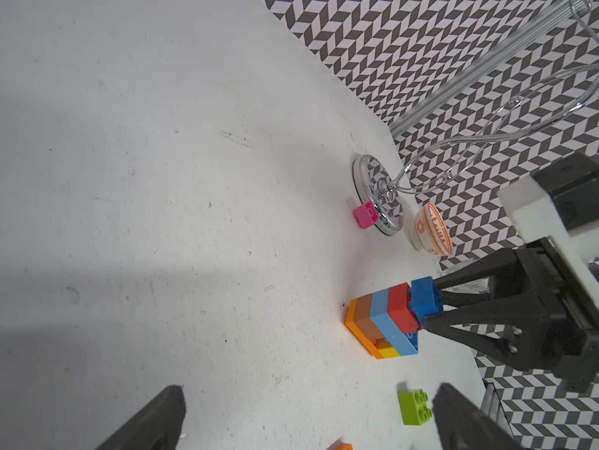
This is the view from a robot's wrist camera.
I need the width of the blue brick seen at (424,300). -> The blue brick seen at (424,300): about 1.1 inches.
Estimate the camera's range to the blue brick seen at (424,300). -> Looks like 9.1 inches.
